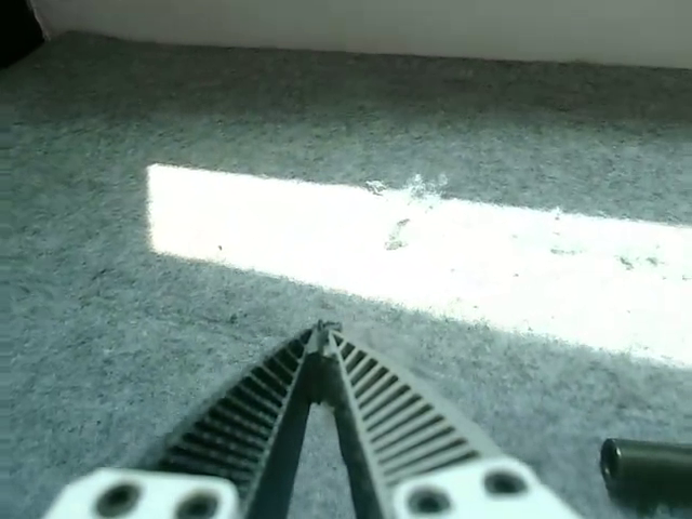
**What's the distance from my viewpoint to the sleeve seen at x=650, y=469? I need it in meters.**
0.169 meters

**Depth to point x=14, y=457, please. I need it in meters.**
0.204 meters

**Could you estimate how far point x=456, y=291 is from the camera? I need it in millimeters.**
245 millimeters

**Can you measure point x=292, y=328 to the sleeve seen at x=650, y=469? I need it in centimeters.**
15.4 centimeters

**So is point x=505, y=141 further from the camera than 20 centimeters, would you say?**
Yes

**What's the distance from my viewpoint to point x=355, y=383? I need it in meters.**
0.108 meters

